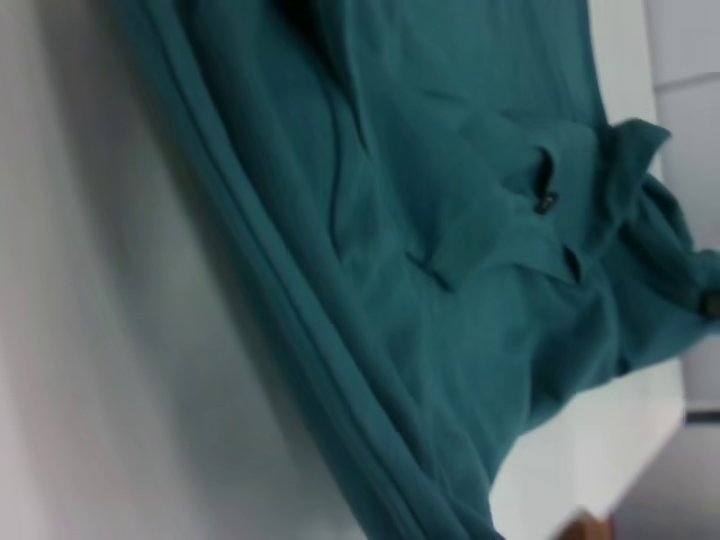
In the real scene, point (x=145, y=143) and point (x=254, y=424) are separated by eleven centimetres, point to point.
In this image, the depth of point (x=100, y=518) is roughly twenty-one centimetres.
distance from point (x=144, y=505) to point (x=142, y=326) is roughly six centimetres
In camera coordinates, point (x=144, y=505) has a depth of twenty-two centimetres.
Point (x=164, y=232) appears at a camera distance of twenty-four centimetres.
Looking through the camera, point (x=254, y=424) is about twenty-six centimetres away.
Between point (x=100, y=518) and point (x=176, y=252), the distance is nine centimetres.
